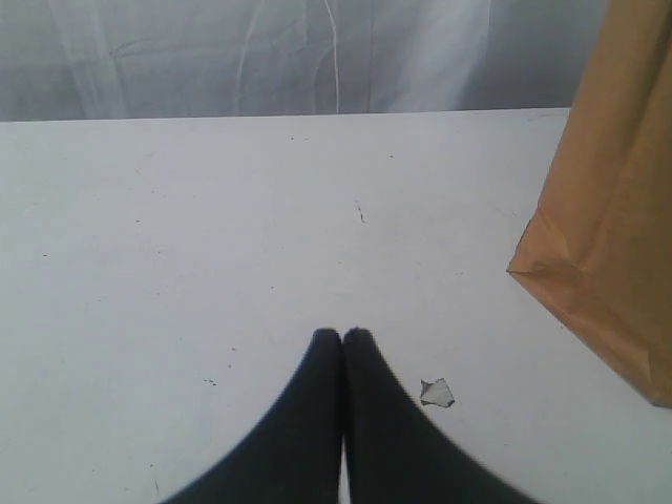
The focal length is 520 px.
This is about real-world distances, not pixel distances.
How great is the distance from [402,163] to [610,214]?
0.306 metres

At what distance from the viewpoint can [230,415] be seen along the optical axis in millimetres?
300

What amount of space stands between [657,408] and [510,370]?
8.5cm

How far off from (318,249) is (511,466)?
0.746ft

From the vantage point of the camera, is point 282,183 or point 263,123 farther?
point 263,123

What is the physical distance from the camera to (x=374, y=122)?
0.705 metres

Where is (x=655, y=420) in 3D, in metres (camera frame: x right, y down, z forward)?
(0.188, 0.112, 0.304)

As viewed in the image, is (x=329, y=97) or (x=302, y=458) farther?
(x=329, y=97)

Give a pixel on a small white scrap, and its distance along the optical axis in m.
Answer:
[438,394], 0.316 m

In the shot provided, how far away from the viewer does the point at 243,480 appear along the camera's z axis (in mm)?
63

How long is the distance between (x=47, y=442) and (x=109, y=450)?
3.6cm

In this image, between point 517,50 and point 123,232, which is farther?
point 517,50

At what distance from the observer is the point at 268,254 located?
43.8 cm

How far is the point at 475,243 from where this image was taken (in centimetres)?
45.8

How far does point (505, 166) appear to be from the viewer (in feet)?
1.944

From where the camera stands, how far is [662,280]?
29.4 centimetres

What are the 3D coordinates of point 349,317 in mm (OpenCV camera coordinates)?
(11, 64, 372)

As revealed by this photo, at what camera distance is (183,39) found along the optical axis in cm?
69.7
